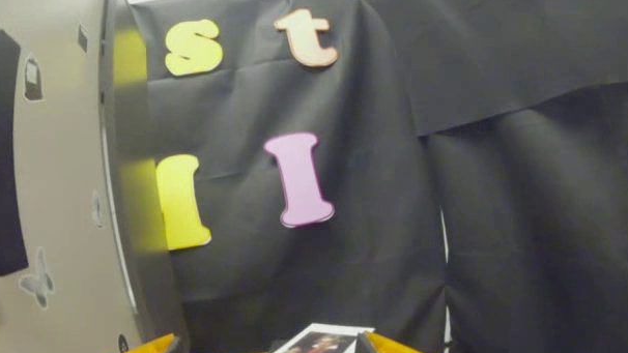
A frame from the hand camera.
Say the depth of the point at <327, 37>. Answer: The camera is 104.9 centimeters from the point at <327, 37>.
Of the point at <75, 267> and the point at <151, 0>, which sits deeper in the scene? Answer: The point at <151, 0>.
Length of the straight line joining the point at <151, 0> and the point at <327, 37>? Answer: I get 67.7 centimeters.
